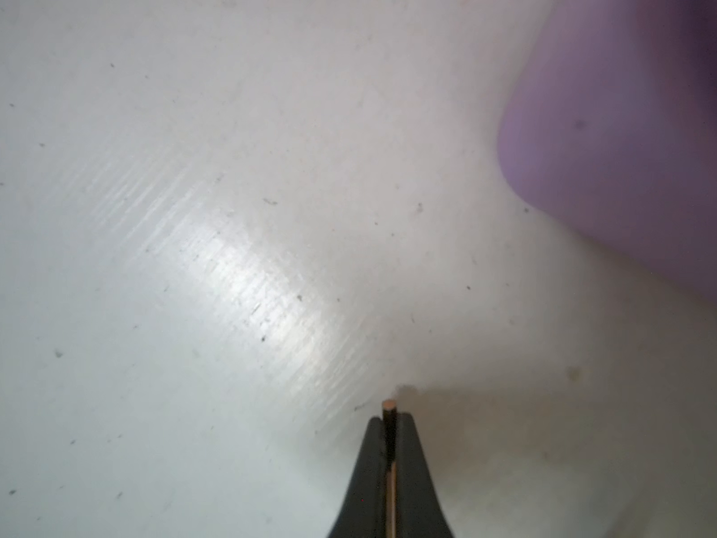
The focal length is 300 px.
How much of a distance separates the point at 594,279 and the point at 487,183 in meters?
0.047

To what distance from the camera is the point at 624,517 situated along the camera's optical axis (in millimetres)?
101

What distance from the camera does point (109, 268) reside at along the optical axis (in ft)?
0.365

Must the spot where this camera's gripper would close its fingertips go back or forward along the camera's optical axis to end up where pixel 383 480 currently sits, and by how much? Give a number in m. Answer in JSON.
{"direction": "back", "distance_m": 0.025}

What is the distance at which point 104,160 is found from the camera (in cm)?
10.7

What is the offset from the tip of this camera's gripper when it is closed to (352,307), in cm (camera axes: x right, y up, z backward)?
(-1.0, 3.6, -0.9)

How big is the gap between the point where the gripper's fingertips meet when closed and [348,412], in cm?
1.8

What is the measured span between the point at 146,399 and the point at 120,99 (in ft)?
0.311

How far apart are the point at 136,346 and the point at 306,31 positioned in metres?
0.113

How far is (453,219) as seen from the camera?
96 millimetres

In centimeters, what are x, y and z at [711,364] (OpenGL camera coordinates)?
(12.1, -3.1, -9.1)

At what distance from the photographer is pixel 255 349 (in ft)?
0.357

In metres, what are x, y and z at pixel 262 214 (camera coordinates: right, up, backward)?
(-0.031, 0.017, -0.103)

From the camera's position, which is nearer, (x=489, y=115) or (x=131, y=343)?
(x=489, y=115)

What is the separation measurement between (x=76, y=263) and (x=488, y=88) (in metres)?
0.147

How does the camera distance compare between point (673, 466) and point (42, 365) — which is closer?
point (673, 466)

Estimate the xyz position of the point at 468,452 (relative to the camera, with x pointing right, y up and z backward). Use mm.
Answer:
(40, -61, -106)

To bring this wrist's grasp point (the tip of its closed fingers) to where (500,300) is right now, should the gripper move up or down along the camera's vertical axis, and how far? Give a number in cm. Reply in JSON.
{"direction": "up", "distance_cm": 3.8}

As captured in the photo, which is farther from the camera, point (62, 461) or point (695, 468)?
point (62, 461)

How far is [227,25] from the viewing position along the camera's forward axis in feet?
0.320

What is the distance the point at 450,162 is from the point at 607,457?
11.1 centimetres

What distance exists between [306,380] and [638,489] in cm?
12.4

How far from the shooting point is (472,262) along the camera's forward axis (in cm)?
9.7

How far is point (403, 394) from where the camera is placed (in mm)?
106

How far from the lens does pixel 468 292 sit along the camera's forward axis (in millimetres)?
99
